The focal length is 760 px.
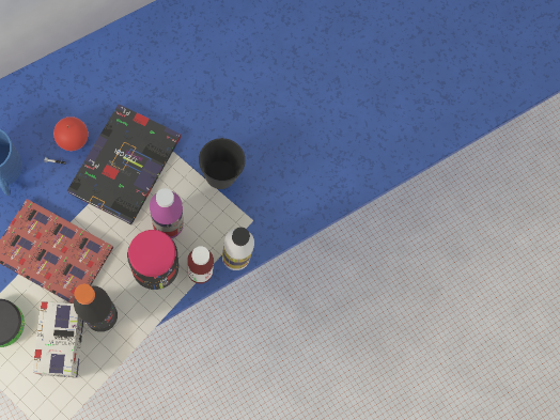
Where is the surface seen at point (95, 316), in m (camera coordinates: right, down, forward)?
(-0.303, 0.176, 1.227)

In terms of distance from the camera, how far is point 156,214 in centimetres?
130.6

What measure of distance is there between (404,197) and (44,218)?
1.145 metres

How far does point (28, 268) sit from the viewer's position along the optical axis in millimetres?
1369

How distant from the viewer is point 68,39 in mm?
1686

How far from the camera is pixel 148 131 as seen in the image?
1.471 metres

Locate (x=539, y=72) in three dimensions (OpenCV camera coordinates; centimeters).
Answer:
(52.8, -28.2, 161.7)

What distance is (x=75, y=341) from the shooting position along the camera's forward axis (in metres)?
1.289

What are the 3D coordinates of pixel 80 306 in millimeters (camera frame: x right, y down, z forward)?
(-322, 155, 1204)

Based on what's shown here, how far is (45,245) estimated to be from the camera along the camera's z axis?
1.385 meters

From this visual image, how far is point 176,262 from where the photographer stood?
4.339 feet

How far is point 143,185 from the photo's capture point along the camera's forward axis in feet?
4.721

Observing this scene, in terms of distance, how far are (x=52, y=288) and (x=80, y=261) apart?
0.070m

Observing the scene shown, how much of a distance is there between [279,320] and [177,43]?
0.856 meters

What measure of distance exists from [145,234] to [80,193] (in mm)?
202

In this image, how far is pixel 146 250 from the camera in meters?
1.295
